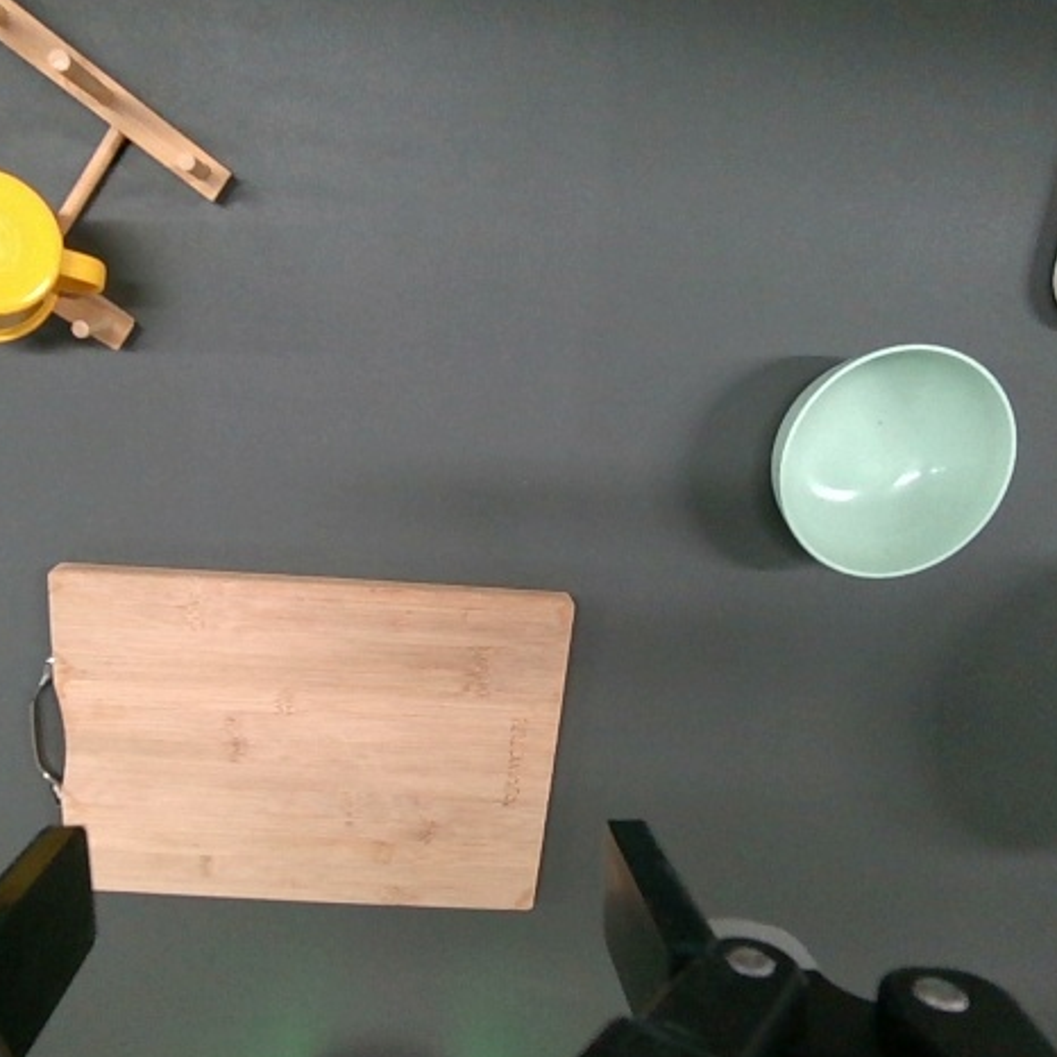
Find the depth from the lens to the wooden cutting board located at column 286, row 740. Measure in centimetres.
around 58.1 centimetres

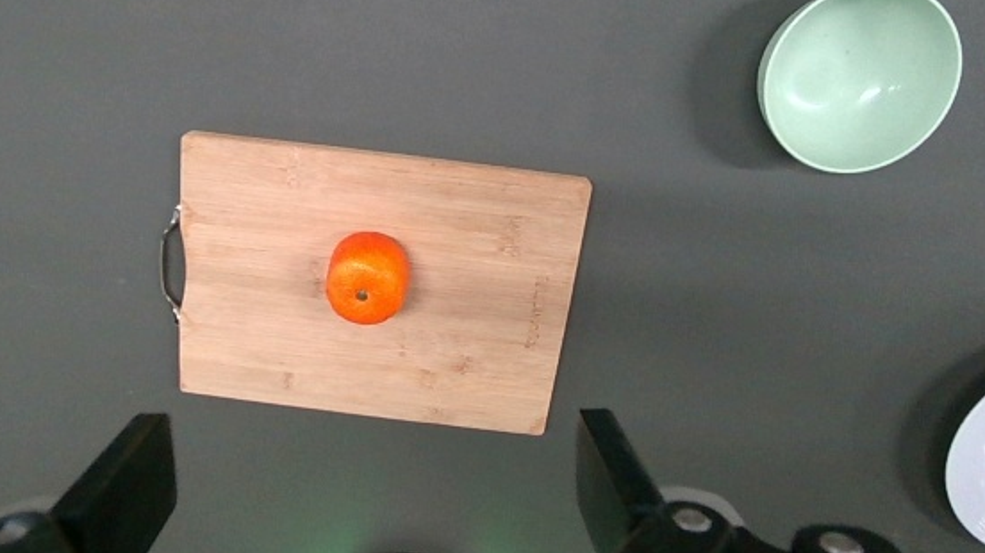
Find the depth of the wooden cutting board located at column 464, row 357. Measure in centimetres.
around 59.8 centimetres

